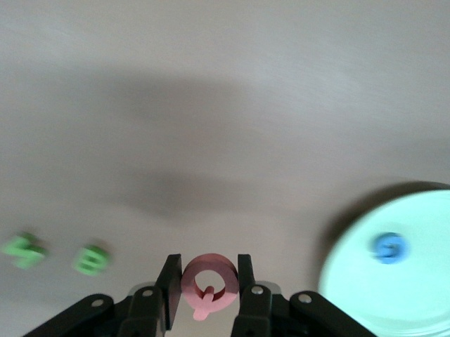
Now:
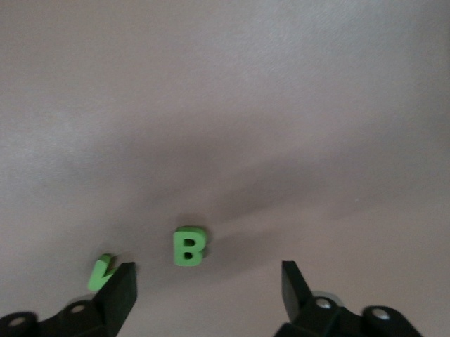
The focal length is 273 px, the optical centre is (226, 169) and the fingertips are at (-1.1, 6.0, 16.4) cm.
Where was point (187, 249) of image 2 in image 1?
[89, 263]
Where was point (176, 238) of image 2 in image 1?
[83, 252]
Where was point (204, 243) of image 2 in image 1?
[105, 265]
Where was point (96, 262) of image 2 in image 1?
[18, 237]
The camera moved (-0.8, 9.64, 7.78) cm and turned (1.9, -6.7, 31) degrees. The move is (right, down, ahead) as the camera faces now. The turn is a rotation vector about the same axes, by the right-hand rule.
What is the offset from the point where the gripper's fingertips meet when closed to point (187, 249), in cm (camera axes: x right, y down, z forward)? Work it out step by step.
In image 1: (89, 263)
Lens distortion: small
With the camera's turn undone = (89, 263) rotated by (-1.9, 6.7, -31) degrees = (191, 317)
Shift in y = 317 - 249 = 68 px
Pixels from centre = 317 - 169 = 148 px
Depth = (focal length * move down - pixels from centre * move ahead) / shift = (273 * 9.64 - 148 * 7.78) / 68 = (2631.72 - 1151.44) / 68 = 1480.28 / 68 = 21.8 cm
Right of the camera = (x - centre x) * depth / focal length = (187 - 226) * 21.8 / 273 = -3.1 cm
Down from the camera = (y - centre y) * depth / focal length = (249 - 169) * 21.8 / 273 = 6.4 cm
Offset = (right, down, depth) - fingertips = (-3.1, 6.4, 21.8) - (-1.1, 6.0, 16.4) = (-2.0, 0.4, 5.4) cm
If I closed now, would that point be between the fingertips? no
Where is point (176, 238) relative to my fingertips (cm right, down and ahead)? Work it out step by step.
In image 1: (83, 252)
Lens distortion: small
With the camera's turn undone = (83, 252) rotated by (-1.9, 6.7, -31) degrees = (181, 310)
Shift in y = 310 - 238 = 72 px
Pixels from centre = 310 - 169 = 141 px
Depth = (focal length * move down - pixels from centre * move ahead) / shift = (273 * 9.64 - 141 * 7.78) / 72 = (2631.72 - 1096.98) / 72 = 1534.74 / 72 = 21.3 cm
Right of the camera = (x - centre x) * depth / focal length = (176 - 226) * 21.3 / 273 = -3.9 cm
Down from the camera = (y - centre y) * depth / focal length = (238 - 169) * 21.3 / 273 = 5.4 cm
Offset = (right, down, depth) - fingertips = (-3.9, 5.4, 21.3) - (-1.1, 6.0, 16.4) = (-2.8, -0.6, 4.9) cm
If I closed now, would that point be between the fingertips? no
